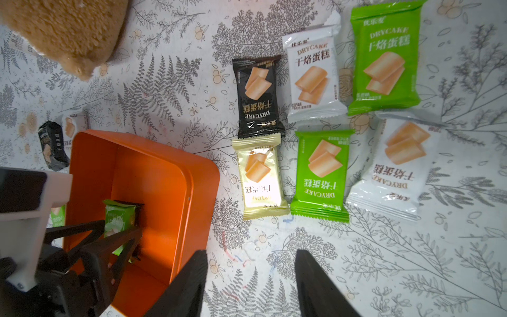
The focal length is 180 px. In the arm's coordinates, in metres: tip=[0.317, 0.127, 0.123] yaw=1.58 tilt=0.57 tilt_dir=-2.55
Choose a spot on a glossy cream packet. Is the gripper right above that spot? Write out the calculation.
Glossy cream packet: pixel (256, 150)
Spot straight below the gripper: (281, 211)
Gap right in the image ≈ -0.025 m
Gap up in the image ≈ 0.059 m
Image right, in the arm's axes = (cos(yaw), sin(yaw)) = (cos(1.58), sin(1.58)) = (-0.009, 1.000)
Image up, in the arm's axes = (-sin(yaw), cos(yaw)) = (-1.000, -0.009)
Move = gap right × image right + gap up × image up = -0.025 × (-0.009, 1.000) + 0.059 × (-1.000, -0.009) = (-0.059, -0.026) m
New position = tip + move = (0.317, 0.127) + (-0.059, -0.026) = (0.258, 0.101) m
Length of the move = √((-0.059)² + (-0.026)²) = 0.064 m
Lined up (within 0.02 m)? 0.064 ≥ 0.02, so no
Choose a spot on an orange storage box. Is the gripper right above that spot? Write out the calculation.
Orange storage box: pixel (125, 167)
Spot straight below the gripper: (281, 211)
Gap right in the image ≈ -0.242 m
Gap up in the image ≈ 0.036 m
Image right, in the arm's axes = (cos(yaw), sin(yaw)) = (cos(1.58), sin(1.58)) = (-0.009, 1.000)
Image up, in the arm's axes = (-sin(yaw), cos(yaw)) = (-1.000, -0.009)
Move = gap right × image right + gap up × image up = -0.242 × (-0.009, 1.000) + 0.036 × (-1.000, -0.009) = (-0.034, -0.242) m
New position = tip + move = (0.317, 0.127) + (-0.034, -0.242) = (0.283, -0.115) m
Length of the move = √((-0.034)² + (-0.242)²) = 0.244 m
Lined up (within 0.02 m)? 0.244 ≥ 0.02, so no
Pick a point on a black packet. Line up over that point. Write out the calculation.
Black packet: pixel (259, 119)
Spot straight below the gripper: (281, 211)
Gap right in the image ≈ -0.023 m
Gap up in the image ≈ 0.089 m
Image right, in the arm's axes = (cos(yaw), sin(yaw)) = (cos(1.58), sin(1.58)) = (-0.009, 1.000)
Image up, in the arm's axes = (-sin(yaw), cos(yaw)) = (-1.000, -0.009)
Move = gap right × image right + gap up × image up = -0.023 × (-0.009, 1.000) + 0.089 × (-1.000, -0.009) = (-0.089, -0.024) m
New position = tip + move = (0.317, 0.127) + (-0.089, -0.024) = (0.228, 0.103) m
Length of the move = √((-0.089)² + (-0.024)²) = 0.092 m
Lined up before the move (within 0.02 m)? 0.092 ≥ 0.02, so no
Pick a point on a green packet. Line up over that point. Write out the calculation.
Green packet: pixel (386, 23)
Spot straight below the gripper: (281, 211)
Gap right in the image ≈ 0.087 m
Gap up in the image ≈ 0.156 m
Image right, in the arm's axes = (cos(yaw), sin(yaw)) = (cos(1.58), sin(1.58)) = (-0.009, 1.000)
Image up, in the arm's axes = (-sin(yaw), cos(yaw)) = (-1.000, -0.009)
Move = gap right × image right + gap up × image up = 0.087 × (-0.009, 1.000) + 0.156 × (-1.000, -0.009) = (-0.157, 0.086) m
New position = tip + move = (0.317, 0.127) + (-0.157, 0.086) = (0.160, 0.213) m
Length of the move = √((-0.157)² + 0.086²) = 0.179 m
Lined up before the move (within 0.02 m)? 0.179 ≥ 0.02, so no
